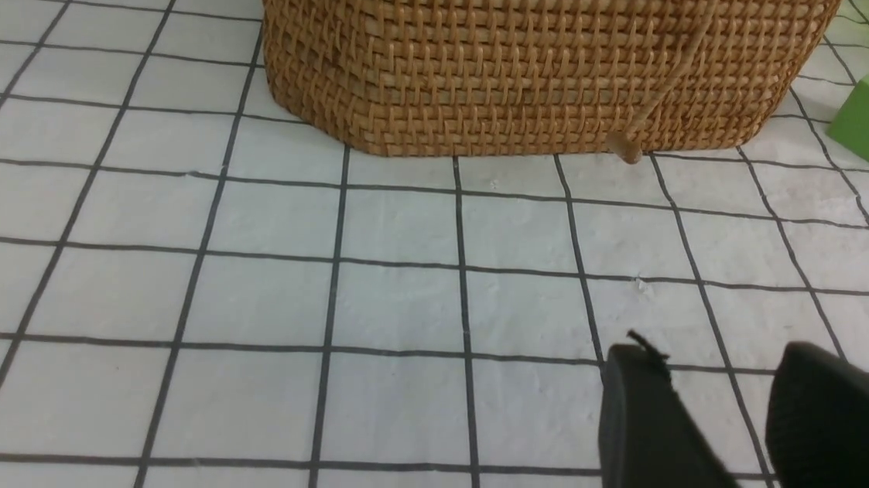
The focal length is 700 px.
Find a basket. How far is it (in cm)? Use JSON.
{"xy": [466, 42], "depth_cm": 27.5}
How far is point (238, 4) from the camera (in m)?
0.380
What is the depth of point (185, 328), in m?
0.239
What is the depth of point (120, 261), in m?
0.254
